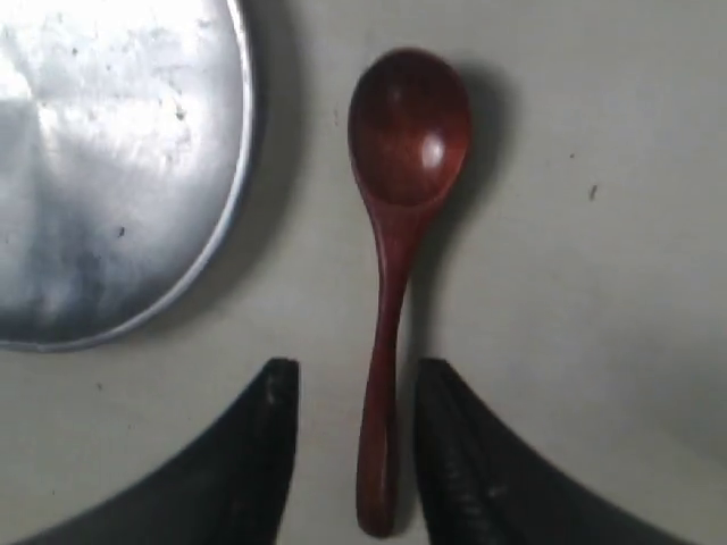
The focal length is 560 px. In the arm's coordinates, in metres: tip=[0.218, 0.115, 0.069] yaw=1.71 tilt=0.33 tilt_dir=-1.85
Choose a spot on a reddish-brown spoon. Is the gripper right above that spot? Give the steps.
Reddish-brown spoon: pixel (410, 127)
Where the gripper would land: (424, 293)
Error right in the image ≈ -0.005 m
Error up in the image ≈ 0.056 m
Image right, in the arm's axes = (cos(yaw), sin(yaw)) = (cos(1.71), sin(1.71)) = (-0.139, 0.990)
Image up, in the arm's axes = (-sin(yaw), cos(yaw)) = (-0.990, -0.139)
Move = error right · image right + error up · image up = -0.005 · (-0.139, 0.990) + 0.056 · (-0.990, -0.139) = (-0.055, -0.013) m
Goal = tip + move = (0.218, 0.115) + (-0.055, -0.013) = (0.163, 0.102) m
Distance to move = √((-0.055)² + (-0.013)²) = 0.057 m
Lined up (within 0.02 m)? 0.057 ≥ 0.02, so no
